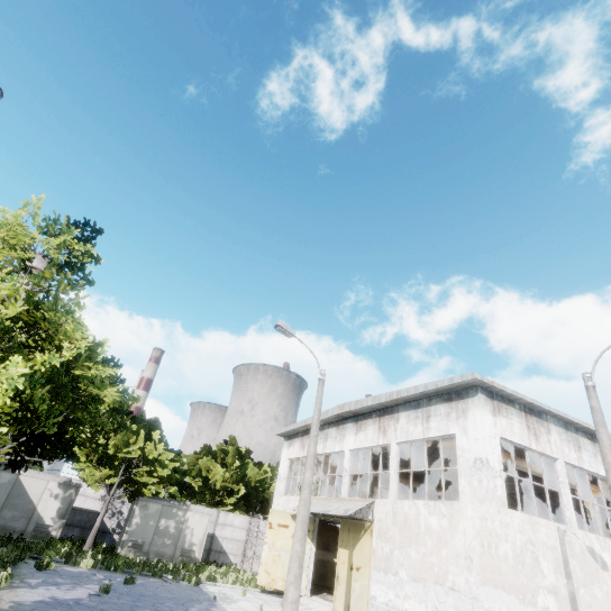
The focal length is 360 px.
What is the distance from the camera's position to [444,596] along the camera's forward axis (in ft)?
43.3

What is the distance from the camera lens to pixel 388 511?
17058 millimetres

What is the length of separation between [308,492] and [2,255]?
11383mm

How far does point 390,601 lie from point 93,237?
59.3 ft

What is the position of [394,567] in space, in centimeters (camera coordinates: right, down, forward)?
(380, 1133, 1551)

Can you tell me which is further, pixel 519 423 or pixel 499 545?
pixel 519 423

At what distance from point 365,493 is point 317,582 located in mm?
15356

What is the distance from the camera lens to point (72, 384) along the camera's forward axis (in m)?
12.2

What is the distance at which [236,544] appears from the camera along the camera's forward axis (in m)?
28.8

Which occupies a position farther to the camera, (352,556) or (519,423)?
(352,556)

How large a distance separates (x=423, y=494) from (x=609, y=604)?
1744cm

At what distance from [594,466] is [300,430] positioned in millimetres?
17532

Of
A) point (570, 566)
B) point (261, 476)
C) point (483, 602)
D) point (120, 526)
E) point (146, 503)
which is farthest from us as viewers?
point (261, 476)

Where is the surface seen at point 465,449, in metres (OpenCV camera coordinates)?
(6.46, 5.91, 14.83)

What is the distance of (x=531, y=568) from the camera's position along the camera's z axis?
42.2ft

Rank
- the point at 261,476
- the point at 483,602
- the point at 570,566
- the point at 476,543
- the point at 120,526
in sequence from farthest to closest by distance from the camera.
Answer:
1. the point at 261,476
2. the point at 120,526
3. the point at 570,566
4. the point at 476,543
5. the point at 483,602

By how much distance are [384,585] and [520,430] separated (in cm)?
890

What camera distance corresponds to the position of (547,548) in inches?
537

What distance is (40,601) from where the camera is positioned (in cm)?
1100

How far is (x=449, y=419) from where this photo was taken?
16097mm

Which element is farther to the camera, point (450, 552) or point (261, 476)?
point (261, 476)

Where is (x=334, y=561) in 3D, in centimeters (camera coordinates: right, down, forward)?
(213, 1969, 2744)

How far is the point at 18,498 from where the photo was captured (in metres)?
20.7
